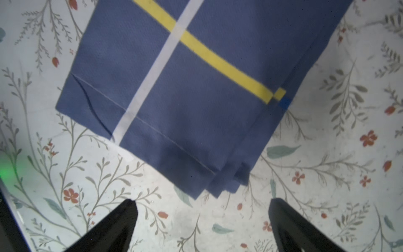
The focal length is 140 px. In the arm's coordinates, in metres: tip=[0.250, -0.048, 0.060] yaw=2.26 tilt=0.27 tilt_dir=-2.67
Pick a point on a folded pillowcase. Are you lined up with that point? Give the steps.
Folded pillowcase: pixel (185, 98)
Where the gripper would land: (199, 177)
Gap right in the picture ≈ -0.011 m
Gap up in the picture ≈ 0.066 m
Picture right, in the arm's axes = (cos(yaw), sin(yaw)) = (cos(2.26), sin(2.26)) = (-0.636, 0.772)
Picture up, in the arm's axes = (-sin(yaw), cos(yaw)) = (-0.772, -0.636)
Move = gap right × picture right + gap up × picture up = -0.011 × (-0.636, 0.772) + 0.066 × (-0.772, -0.636) = (-0.044, -0.050) m
New position = tip + move = (0.250, -0.048) + (-0.044, -0.050) = (0.206, -0.098) m
Distance to move = √((-0.044)² + (-0.050)²) = 0.067 m
Lined up (within 0.02 m)? 0.067 ≥ 0.02, so no
